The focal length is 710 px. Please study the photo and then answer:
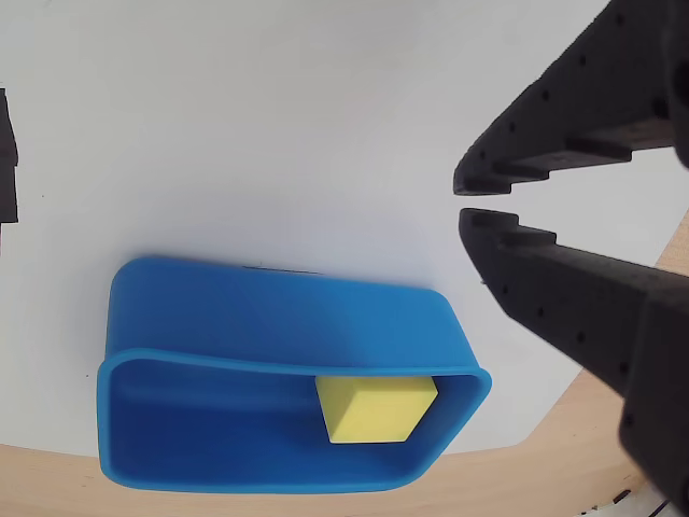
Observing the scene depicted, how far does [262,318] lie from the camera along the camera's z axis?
290 mm

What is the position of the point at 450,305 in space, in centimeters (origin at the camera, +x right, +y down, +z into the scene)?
(4.1, 2.5, 35.6)

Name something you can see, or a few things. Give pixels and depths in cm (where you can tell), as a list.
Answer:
- bin (268,318): 29.1 cm
- cube (373,409)

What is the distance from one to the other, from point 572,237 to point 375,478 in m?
0.17

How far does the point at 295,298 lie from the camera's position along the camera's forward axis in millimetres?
311

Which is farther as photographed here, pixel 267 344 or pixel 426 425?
pixel 426 425

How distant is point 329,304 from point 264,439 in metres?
0.12

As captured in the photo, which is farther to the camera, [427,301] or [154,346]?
[427,301]

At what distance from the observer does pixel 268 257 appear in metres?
0.33

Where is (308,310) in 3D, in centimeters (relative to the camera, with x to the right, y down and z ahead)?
(-2.6, 2.4, 30.7)

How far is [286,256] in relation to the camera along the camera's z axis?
1.081 feet

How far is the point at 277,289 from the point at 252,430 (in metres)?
0.12

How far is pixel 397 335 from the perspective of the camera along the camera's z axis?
31.5 cm

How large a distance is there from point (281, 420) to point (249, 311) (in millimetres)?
134

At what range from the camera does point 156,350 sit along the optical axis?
252 millimetres

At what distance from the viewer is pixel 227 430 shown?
0.38 metres

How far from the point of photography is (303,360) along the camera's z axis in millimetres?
275
